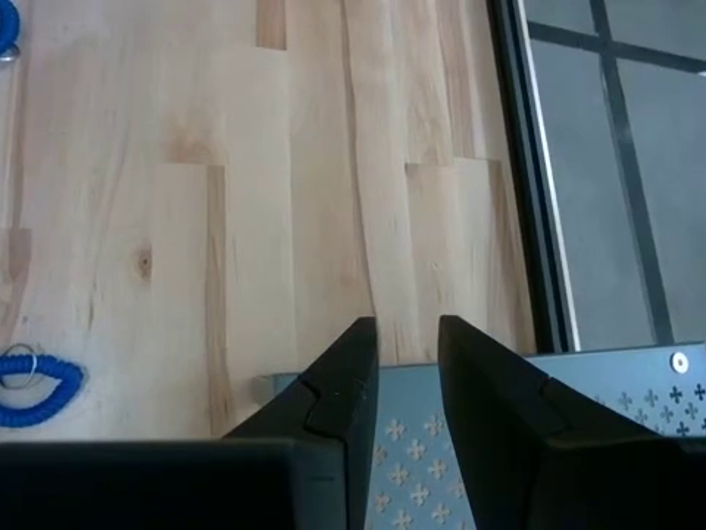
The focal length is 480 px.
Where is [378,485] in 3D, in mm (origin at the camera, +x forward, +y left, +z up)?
(174, -9, -80)

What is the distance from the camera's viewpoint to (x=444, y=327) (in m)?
0.098

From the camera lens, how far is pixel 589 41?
1.695m

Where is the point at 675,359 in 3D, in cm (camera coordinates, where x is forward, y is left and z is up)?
(22.4, -15.6, -4.6)

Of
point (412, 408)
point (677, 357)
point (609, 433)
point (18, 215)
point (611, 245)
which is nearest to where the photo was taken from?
point (609, 433)

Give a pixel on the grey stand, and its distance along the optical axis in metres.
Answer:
(416, 449), 0.181 metres

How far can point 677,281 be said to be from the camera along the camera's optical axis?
5.098 feet

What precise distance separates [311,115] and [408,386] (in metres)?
0.235

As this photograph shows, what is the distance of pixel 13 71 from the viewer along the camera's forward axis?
0.989 ft

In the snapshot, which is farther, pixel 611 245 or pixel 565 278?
pixel 611 245

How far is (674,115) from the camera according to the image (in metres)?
1.739

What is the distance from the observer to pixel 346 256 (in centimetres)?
33.6

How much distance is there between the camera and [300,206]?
0.335 metres

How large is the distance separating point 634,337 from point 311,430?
1658mm

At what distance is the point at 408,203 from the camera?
358 millimetres

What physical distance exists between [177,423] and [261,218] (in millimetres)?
136

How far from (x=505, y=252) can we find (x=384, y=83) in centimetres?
16.4

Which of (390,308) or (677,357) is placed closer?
(677,357)
